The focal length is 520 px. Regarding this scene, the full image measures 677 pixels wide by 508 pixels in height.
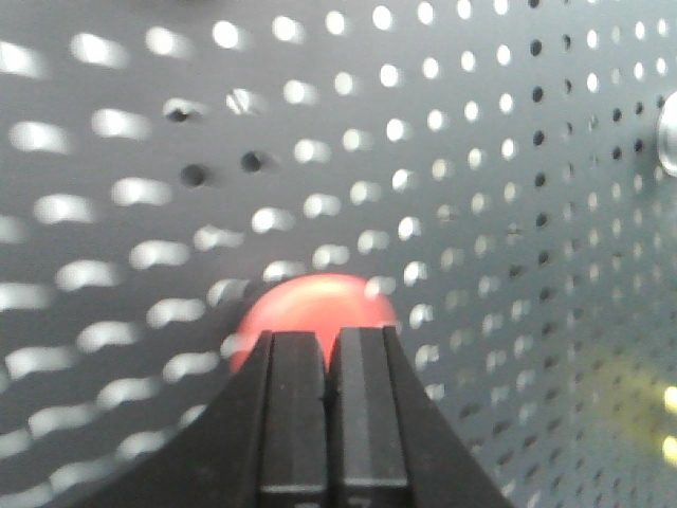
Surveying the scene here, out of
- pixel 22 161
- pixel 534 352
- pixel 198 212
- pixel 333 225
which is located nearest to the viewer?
pixel 22 161

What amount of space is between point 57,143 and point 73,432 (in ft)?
0.25

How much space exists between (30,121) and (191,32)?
0.04m

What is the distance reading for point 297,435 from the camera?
0.08 m

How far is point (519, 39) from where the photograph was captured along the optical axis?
0.18m

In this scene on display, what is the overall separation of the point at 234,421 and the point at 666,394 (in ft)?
0.99

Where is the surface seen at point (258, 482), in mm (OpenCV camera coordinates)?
(-9, 33, 69)

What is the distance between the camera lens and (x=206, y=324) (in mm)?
151

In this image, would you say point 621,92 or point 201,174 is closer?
point 201,174

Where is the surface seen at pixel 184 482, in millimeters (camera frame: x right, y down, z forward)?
(-17, 30, 63)

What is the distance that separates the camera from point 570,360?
236mm

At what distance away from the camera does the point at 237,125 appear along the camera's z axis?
0.14 metres

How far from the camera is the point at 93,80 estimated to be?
124mm

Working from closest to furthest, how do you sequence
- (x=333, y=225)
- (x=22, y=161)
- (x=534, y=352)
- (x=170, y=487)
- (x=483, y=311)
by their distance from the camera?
(x=170, y=487), (x=22, y=161), (x=333, y=225), (x=483, y=311), (x=534, y=352)

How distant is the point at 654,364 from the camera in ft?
0.91

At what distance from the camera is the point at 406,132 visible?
0.548 ft

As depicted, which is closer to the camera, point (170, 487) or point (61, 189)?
point (170, 487)

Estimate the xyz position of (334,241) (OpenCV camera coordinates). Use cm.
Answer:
(0.3, 0.3, 16.5)

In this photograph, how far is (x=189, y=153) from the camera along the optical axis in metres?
0.14

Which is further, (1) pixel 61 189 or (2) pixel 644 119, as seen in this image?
(2) pixel 644 119

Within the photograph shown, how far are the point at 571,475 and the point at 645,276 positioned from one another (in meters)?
0.10

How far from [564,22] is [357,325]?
14.0cm
